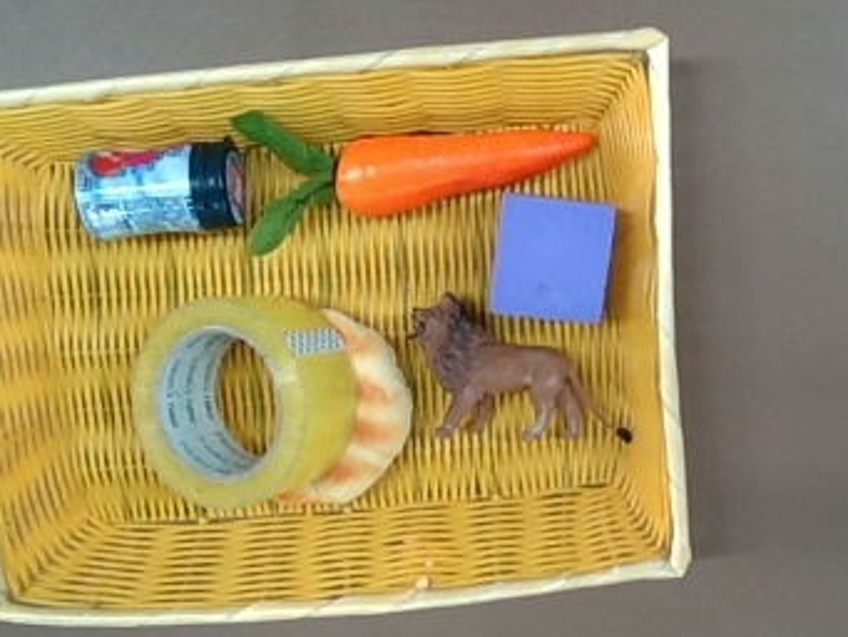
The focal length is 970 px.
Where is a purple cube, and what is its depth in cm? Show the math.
Position in the image: (553, 242)
Opposite edges: (545, 316), (558, 200)
Size in the image = sqrt((558 - 545)**2 + (316 - 200)**2) = 117 px
Real size ~ 6.0 cm
Distance from the camera = focal length * real size / size in the image = 970 * 6.0 / 117 = 49.7 cm
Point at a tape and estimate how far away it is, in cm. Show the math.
Position in the image: (200, 459)
Opposite edges: (133, 404), (356, 404)
Size in the image = 356 - 133 = 223 px
Real size ~ 12.0 cm
Distance from the camera = focal length * real size / size in the image = 970 * 12.0 / 223 = 52.2 cm
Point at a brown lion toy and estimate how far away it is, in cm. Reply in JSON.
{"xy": [476, 367], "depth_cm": 53.8}
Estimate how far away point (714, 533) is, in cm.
58.9
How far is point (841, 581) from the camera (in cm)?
59.4
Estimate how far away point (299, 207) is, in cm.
52.9
